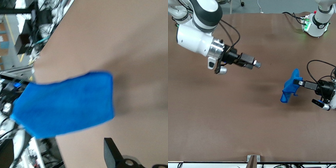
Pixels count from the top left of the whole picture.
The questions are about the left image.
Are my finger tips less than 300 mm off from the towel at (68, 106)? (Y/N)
Y.
